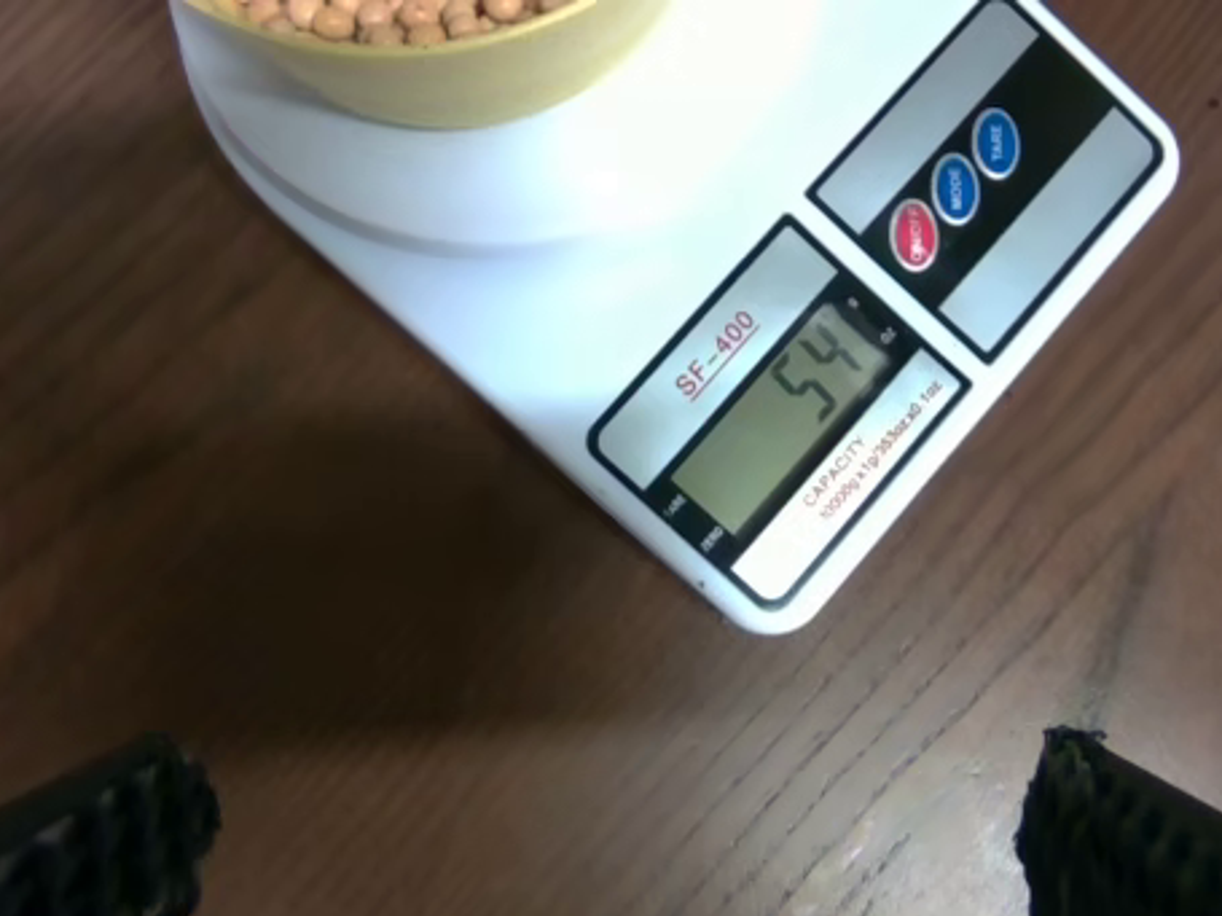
The display — how wide is it in reality, in meters? Return JSON. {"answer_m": 0.019}
How long is the display from one end to the other, in meters? Return JSON. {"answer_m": 0.052}
how far between the bowl @ (490, 79) and the scale @ (739, 267)
(in meters) Return JSON. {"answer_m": 0.066}
